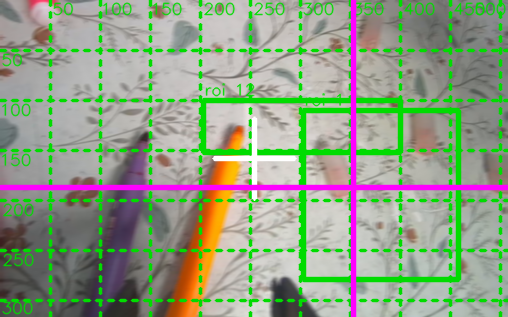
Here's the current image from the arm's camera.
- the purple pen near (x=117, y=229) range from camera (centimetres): 12.4
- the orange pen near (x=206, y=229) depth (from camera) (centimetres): 14.9
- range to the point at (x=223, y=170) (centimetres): 16.2
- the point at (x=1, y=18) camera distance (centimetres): 12.8
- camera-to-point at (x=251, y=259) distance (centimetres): 17.1
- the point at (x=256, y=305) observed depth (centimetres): 16.6
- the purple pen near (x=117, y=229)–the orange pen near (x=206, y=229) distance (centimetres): 4.8
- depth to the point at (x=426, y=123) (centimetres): 27.5
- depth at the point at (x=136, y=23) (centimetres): 16.8
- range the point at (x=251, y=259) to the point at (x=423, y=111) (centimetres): 21.8
